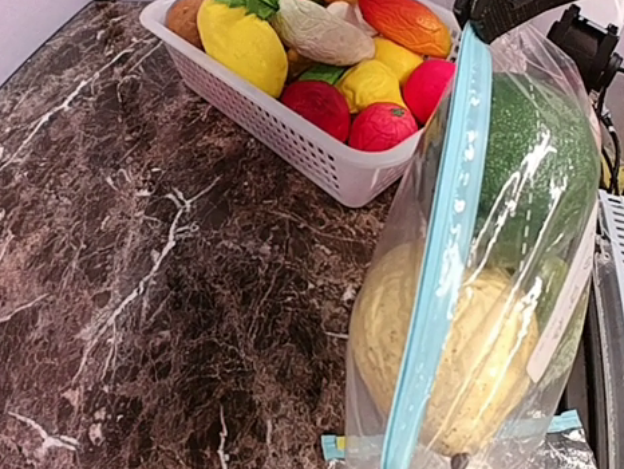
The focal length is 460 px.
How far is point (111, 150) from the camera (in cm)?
42.1
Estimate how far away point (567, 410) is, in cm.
33.0
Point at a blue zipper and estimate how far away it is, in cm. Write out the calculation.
Position in the image: (439, 235)
Endpoints: (422, 258), (464, 266)
Size in pixels = √((464 − 422)² + (266 − 258)²) = 43 px
Physical size ≈ 1.0 cm
Depth = focal length × physical size / size in pixels = 460 × 1.0 / 43 = 10.7 cm
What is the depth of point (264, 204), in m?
0.406
